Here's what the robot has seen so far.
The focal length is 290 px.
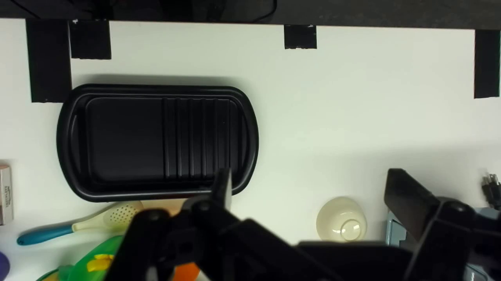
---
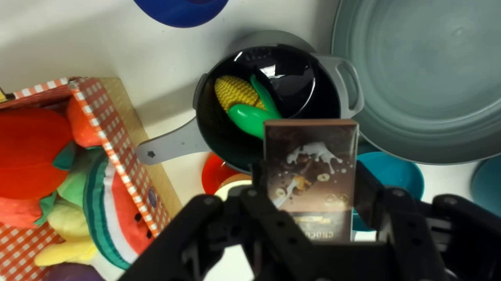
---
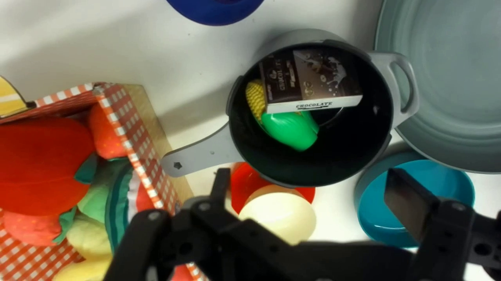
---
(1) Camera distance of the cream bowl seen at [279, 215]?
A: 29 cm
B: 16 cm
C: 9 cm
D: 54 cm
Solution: A: 29 cm
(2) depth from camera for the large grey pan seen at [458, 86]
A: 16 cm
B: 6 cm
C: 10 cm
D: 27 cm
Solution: D: 27 cm
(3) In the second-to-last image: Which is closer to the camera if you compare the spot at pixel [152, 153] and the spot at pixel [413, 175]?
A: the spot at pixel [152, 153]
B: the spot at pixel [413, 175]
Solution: A: the spot at pixel [152, 153]
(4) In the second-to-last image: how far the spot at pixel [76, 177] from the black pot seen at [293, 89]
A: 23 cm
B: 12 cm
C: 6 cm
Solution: A: 23 cm
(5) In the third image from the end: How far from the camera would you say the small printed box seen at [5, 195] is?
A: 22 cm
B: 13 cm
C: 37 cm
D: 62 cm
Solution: C: 37 cm
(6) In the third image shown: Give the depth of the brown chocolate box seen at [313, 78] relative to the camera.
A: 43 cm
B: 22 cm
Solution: B: 22 cm
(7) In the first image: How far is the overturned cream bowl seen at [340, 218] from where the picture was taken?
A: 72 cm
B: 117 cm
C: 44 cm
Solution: C: 44 cm
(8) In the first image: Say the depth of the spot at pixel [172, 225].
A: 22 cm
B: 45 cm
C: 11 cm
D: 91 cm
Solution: C: 11 cm
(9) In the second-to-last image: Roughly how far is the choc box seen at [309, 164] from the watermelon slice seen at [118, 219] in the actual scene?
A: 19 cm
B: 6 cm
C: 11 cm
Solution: A: 19 cm
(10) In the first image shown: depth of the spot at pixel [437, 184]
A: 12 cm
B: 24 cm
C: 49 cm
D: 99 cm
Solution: C: 49 cm
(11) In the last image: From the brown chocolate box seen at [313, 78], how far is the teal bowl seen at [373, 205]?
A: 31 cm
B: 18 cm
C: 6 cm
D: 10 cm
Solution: B: 18 cm
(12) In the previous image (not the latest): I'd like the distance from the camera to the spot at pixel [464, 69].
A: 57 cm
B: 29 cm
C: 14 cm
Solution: B: 29 cm
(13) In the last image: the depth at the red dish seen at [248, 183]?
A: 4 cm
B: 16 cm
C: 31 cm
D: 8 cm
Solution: C: 31 cm
